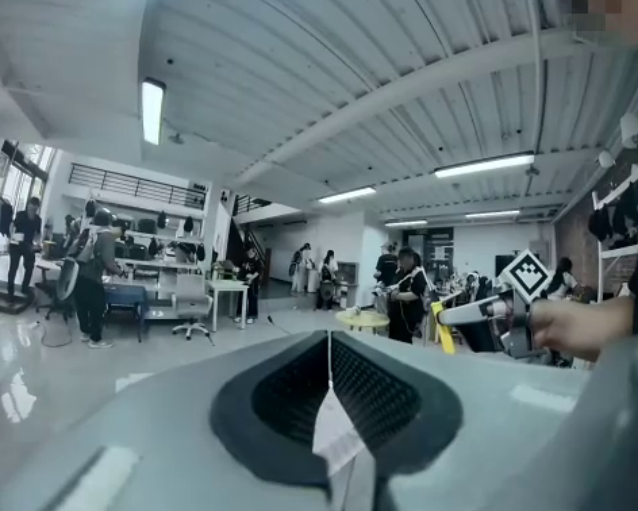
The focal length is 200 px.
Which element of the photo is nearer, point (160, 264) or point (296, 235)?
point (160, 264)

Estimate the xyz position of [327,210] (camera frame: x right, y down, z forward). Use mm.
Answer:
(226, -1169, 5186)

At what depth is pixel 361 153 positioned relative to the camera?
2.656 metres

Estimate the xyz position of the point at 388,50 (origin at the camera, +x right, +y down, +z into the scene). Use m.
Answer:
(0.511, -1.505, 1.032)

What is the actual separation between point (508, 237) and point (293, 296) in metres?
5.928

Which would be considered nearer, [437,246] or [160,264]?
[160,264]

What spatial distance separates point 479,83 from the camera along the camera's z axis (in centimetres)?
109.7

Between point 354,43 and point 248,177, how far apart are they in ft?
9.525

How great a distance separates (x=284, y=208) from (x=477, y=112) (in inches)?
186.80

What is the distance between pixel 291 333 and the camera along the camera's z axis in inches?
133.69

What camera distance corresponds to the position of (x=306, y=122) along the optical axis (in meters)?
2.055

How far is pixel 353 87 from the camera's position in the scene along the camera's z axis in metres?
1.463

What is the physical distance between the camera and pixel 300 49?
1097 millimetres

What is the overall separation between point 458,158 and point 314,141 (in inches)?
83.33

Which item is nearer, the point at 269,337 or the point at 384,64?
the point at 384,64

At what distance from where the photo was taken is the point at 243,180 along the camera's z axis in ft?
11.820

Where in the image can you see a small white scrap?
(333, 435)

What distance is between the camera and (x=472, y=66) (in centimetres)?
89.8
